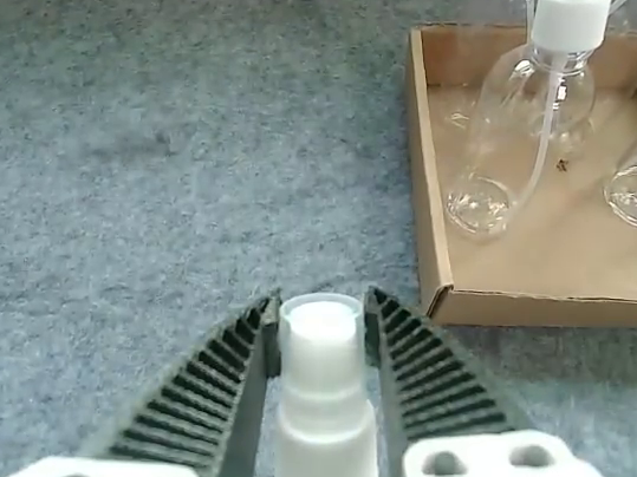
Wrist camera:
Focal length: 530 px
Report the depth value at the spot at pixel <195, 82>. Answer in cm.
31.5
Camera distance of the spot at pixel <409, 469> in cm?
7.4
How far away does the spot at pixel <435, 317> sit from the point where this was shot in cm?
23.6
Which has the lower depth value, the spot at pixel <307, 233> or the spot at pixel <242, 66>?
spot at pixel <307, 233>
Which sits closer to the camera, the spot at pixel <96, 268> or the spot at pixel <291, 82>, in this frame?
spot at pixel <96, 268>
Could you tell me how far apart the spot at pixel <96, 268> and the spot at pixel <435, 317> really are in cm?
16.0
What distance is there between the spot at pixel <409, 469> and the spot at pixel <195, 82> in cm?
28.4
